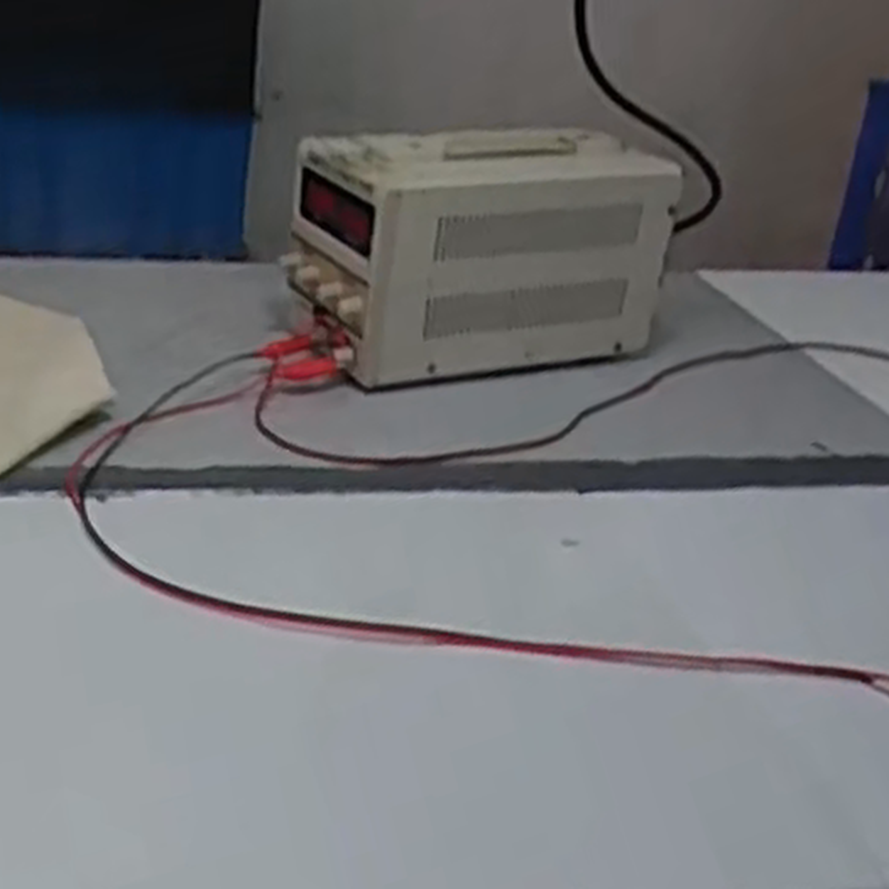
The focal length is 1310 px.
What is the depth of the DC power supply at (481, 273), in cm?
99.1
